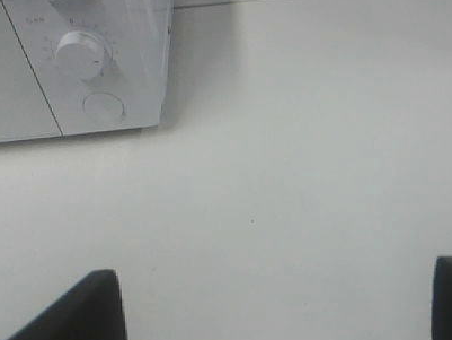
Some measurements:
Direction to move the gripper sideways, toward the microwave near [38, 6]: left.
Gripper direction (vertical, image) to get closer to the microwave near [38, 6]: up.
